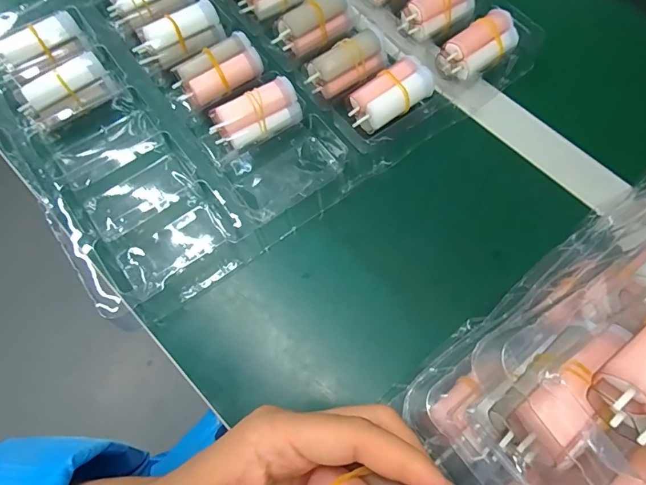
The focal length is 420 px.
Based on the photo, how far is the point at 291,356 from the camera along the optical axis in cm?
27.7

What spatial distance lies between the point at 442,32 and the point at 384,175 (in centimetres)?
14.6

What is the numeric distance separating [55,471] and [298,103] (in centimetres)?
26.9

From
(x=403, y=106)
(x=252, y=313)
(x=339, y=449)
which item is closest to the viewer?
(x=339, y=449)

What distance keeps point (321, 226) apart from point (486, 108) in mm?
174

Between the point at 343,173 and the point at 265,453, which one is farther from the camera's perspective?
the point at 343,173

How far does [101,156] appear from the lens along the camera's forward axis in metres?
0.319

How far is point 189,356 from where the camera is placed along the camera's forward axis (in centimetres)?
27.9

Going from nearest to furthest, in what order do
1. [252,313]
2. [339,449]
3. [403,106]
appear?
[339,449], [252,313], [403,106]

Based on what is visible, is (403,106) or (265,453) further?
(403,106)

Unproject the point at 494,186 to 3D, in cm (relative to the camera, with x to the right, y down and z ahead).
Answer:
(13.2, -4.2, 32.2)

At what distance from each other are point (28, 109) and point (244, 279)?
198 mm

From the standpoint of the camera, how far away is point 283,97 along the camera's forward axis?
1.035ft

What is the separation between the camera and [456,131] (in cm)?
34.1

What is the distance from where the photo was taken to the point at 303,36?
34.7cm

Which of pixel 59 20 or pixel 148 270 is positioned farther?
pixel 59 20

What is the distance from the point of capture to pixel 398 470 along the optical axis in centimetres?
15.7

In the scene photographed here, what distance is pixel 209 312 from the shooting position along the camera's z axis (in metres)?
0.286

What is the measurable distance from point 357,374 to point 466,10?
31.7 cm

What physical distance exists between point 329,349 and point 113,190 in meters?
0.195

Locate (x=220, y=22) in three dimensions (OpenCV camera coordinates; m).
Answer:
(-0.084, -0.181, 0.349)

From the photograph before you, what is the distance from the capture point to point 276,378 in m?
0.274

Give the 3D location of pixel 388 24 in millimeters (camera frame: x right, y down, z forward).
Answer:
(58, -190, 369)
